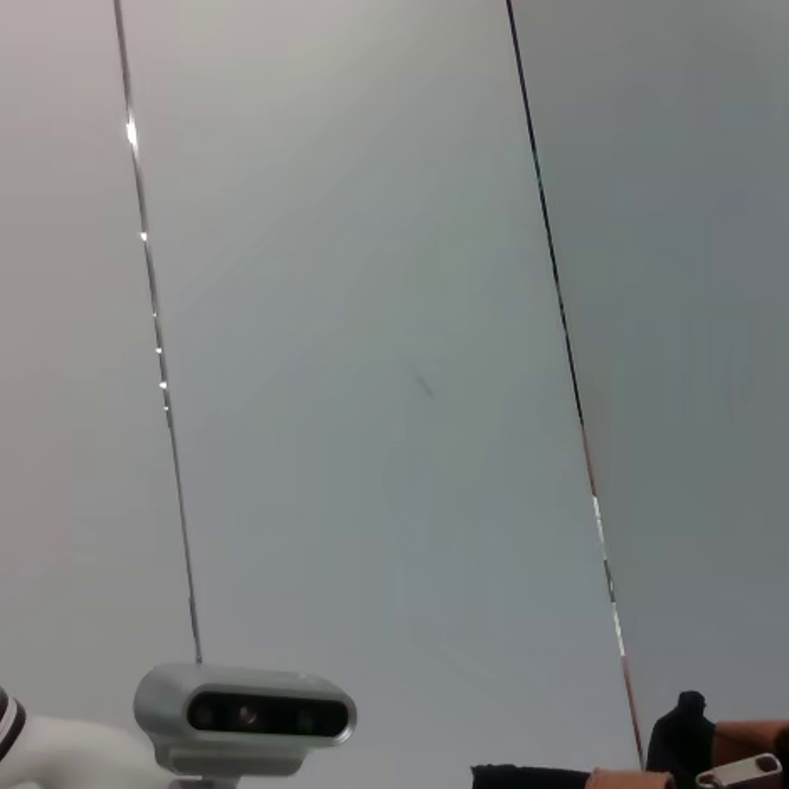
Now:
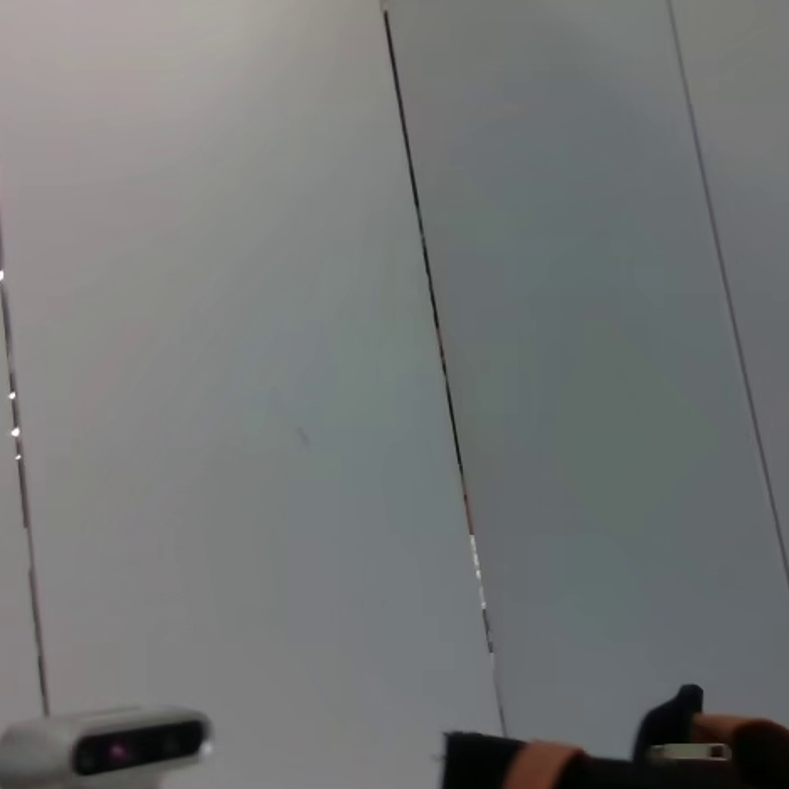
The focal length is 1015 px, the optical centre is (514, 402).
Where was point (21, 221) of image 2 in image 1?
[162, 184]
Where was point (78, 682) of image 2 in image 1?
[225, 621]
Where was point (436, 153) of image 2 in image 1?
[555, 105]
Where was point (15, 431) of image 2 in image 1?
[163, 384]
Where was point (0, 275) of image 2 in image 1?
[144, 236]
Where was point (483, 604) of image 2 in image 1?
[605, 556]
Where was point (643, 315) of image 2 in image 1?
[770, 265]
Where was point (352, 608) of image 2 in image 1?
[477, 556]
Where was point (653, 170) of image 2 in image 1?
[782, 115]
